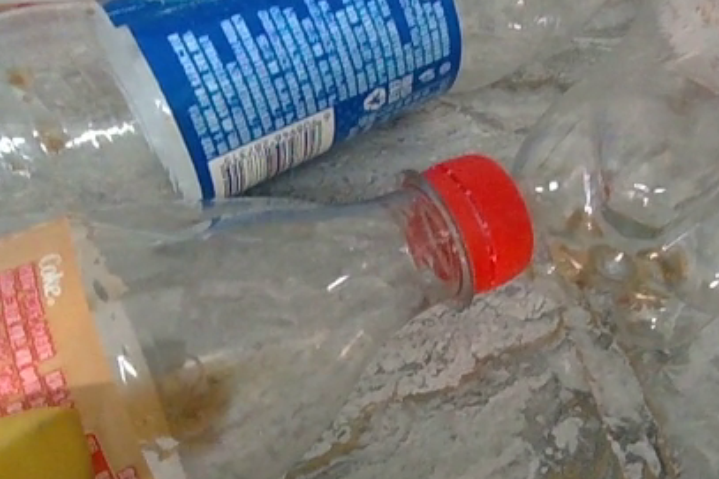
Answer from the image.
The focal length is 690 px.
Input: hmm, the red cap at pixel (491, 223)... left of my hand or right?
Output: right
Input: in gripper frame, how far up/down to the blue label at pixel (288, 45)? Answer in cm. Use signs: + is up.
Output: 3.1
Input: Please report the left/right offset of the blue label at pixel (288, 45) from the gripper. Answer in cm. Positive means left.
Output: 3.2
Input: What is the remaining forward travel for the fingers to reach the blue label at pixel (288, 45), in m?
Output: 0.090
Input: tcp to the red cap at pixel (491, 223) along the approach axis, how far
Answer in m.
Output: 0.056
